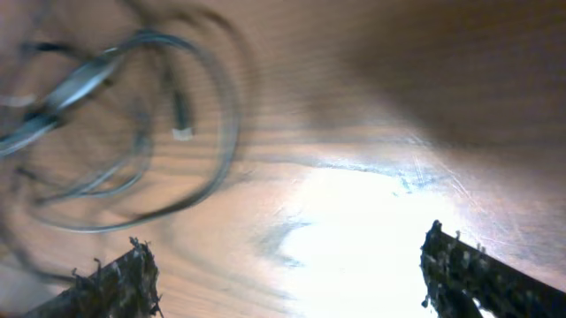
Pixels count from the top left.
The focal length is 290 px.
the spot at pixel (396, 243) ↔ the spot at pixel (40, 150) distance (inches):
14.3
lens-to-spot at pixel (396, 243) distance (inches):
6.1
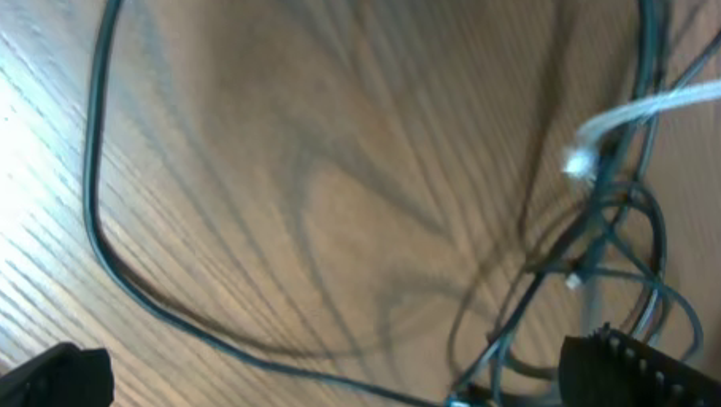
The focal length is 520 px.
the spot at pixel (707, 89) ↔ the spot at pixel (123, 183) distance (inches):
13.0
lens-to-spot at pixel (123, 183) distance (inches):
8.0
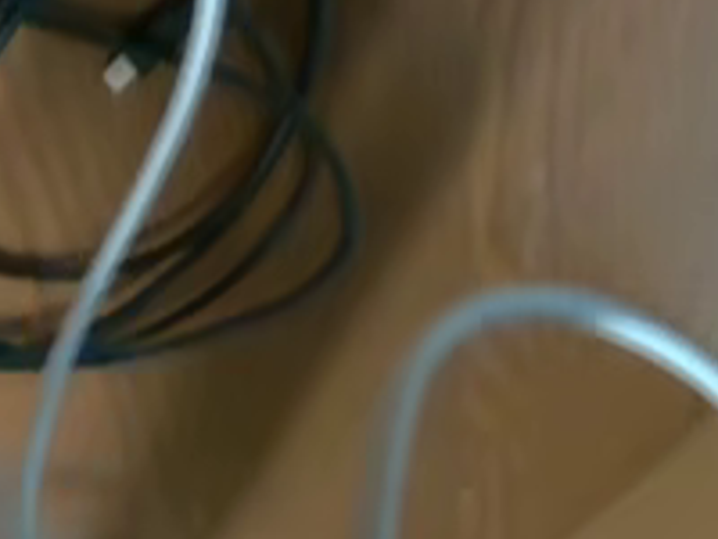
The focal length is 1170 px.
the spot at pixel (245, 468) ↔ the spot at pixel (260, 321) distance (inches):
4.1
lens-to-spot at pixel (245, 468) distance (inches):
20.5
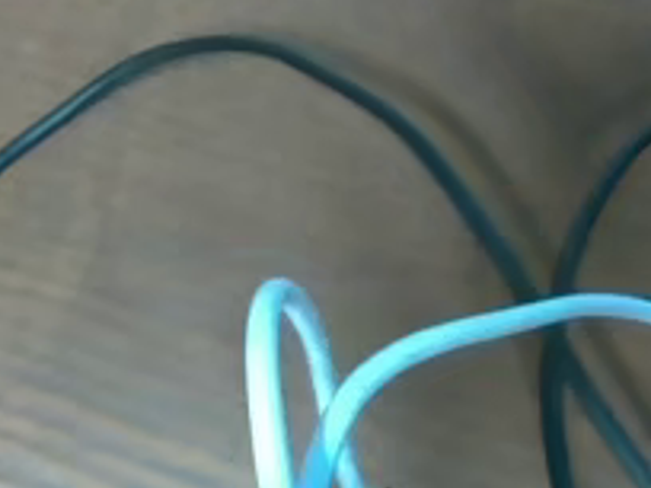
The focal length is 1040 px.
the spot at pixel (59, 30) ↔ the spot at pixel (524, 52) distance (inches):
5.3
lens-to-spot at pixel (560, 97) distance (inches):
11.4
